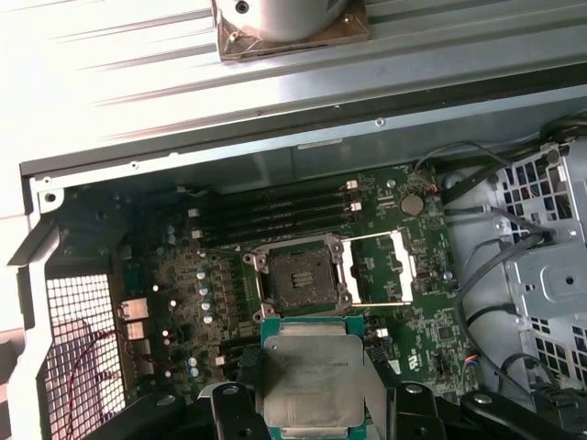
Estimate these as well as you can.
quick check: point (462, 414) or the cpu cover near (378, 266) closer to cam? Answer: point (462, 414)
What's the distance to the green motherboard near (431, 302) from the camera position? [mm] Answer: about 337 mm
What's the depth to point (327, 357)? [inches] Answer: about 6.2 in
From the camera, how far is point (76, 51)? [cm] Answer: about 38.7 cm
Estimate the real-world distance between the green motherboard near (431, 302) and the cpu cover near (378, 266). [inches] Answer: about 2.3 in
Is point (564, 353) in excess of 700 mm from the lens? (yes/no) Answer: no
